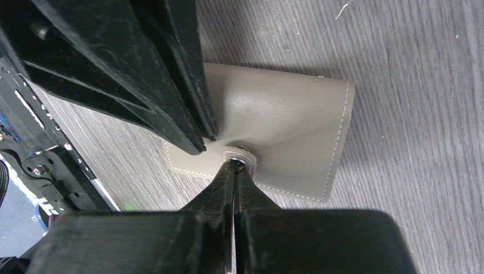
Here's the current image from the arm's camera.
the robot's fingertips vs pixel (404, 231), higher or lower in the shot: higher
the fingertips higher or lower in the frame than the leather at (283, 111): lower
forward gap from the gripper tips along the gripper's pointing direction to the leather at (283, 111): 0.008 m
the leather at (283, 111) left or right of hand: right
